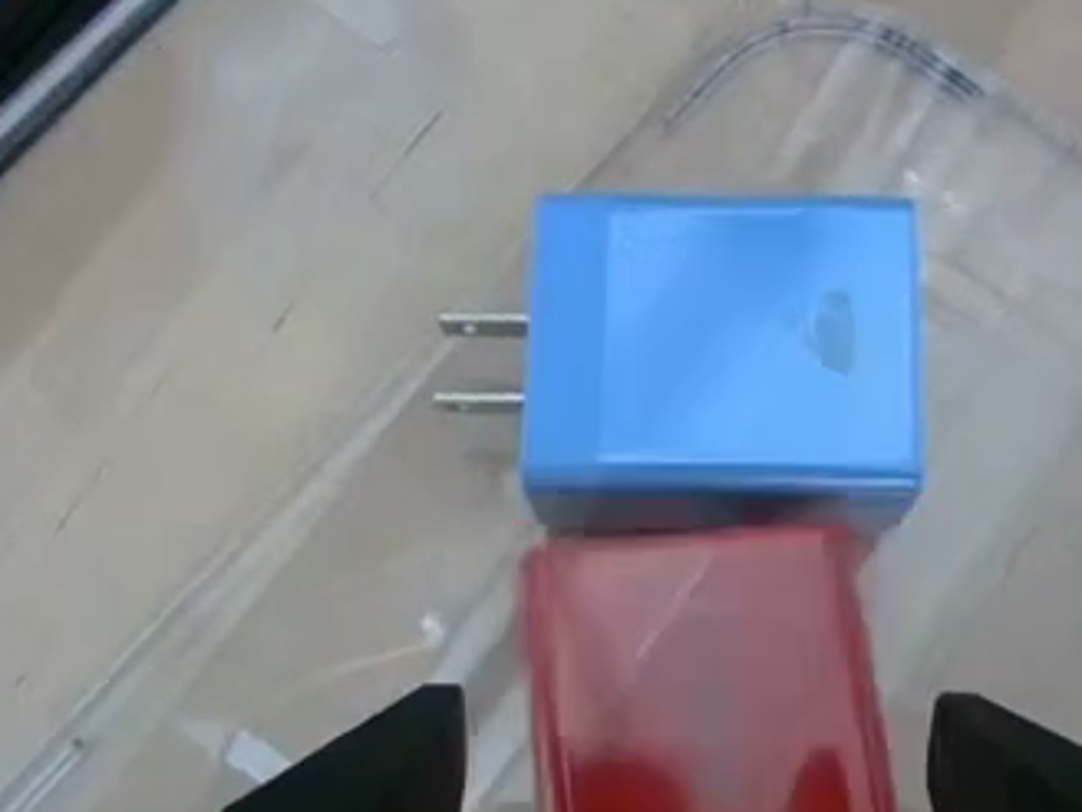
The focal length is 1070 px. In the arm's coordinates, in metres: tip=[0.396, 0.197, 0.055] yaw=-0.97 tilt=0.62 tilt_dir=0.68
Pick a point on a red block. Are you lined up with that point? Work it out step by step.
Red block: pixel (720, 754)
Where the gripper would land if lowered straight down: (686, 757)
Error right in the image ≈ 0.004 m
Error up in the image ≈ 0.001 m
Image right, in the arm's axes = (cos(yaw), sin(yaw)) = (cos(-0.97), sin(-0.97)) = (0.565, -0.825)
Image up, in the arm's axes = (-sin(yaw), cos(yaw)) = (0.825, 0.565)
Move = error right · image right + error up · image up = 0.004 · (0.565, -0.825) + 0.001 · (0.825, 0.565) = (0.003, -0.003) m
Goal = tip + move = (0.396, 0.197) + (0.003, -0.003) = (0.399, 0.194) m
Length of the move = √(0.003² + (-0.003)²) = 0.004 m
Lined up (within 0.02 m)? 0.004 < 0.02, so yes
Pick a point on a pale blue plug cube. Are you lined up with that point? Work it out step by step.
Pale blue plug cube: pixel (724, 338)
Where the gripper would land if lowered straight down: (686, 757)
Error right in the image ≈ 0.006 m
Error up in the image ≈ 0.059 m
Image right, in the arm's axes = (cos(yaw), sin(yaw)) = (cos(-0.97), sin(-0.97)) = (0.565, -0.825)
Image up, in the arm's axes = (-sin(yaw), cos(yaw)) = (0.825, 0.565)
Move = error right · image right + error up · image up = 0.006 · (0.565, -0.825) + 0.059 · (0.825, 0.565) = (0.052, 0.028) m
Goal = tip + move = (0.396, 0.197) + (0.052, 0.028) = (0.448, 0.225) m
Length of the move = √(0.052² + 0.028²) = 0.059 m
Lined up (within 0.02 m)? 0.059 ≥ 0.02, so no
